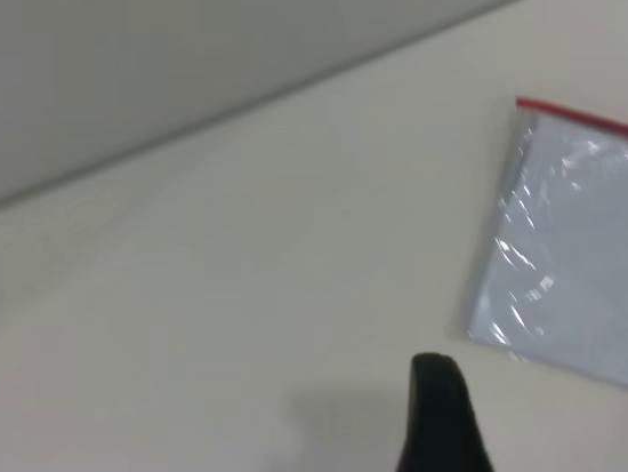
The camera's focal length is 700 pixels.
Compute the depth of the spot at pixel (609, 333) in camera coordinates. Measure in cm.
approx. 59.2 centimeters
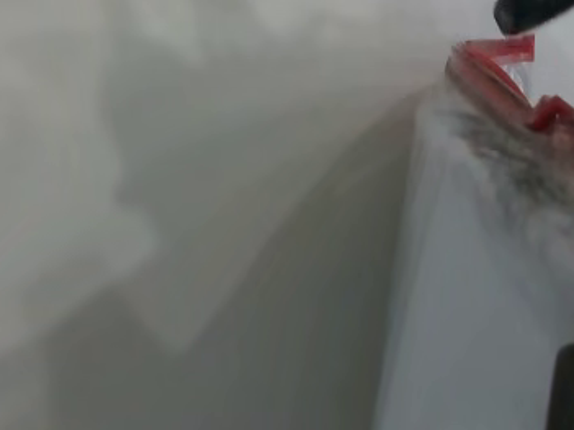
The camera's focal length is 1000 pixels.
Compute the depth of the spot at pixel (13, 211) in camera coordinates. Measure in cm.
approx. 21.6 centimeters
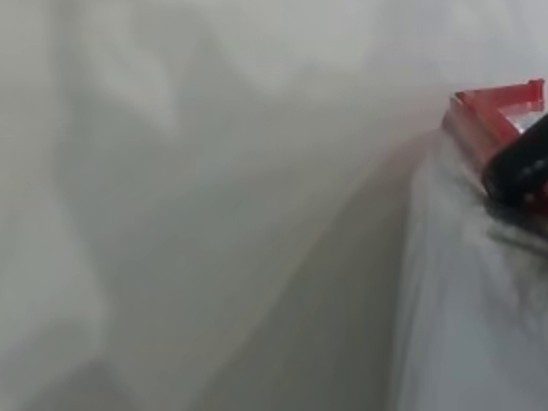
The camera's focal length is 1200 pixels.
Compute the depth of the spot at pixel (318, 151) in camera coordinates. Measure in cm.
approx. 30.1 centimeters
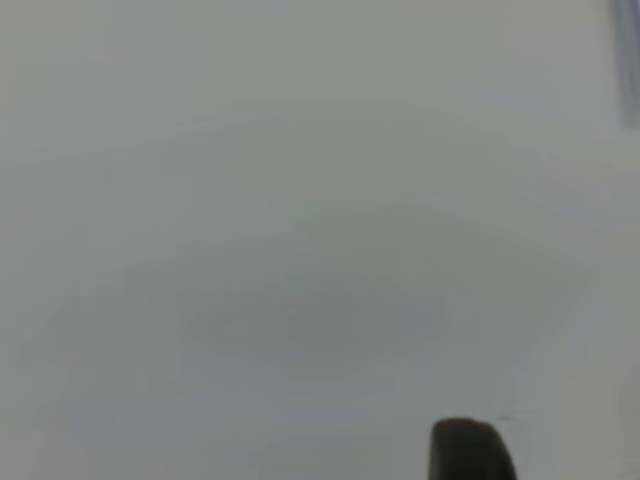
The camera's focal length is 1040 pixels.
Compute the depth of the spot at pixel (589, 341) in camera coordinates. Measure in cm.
approx. 46.4 centimeters
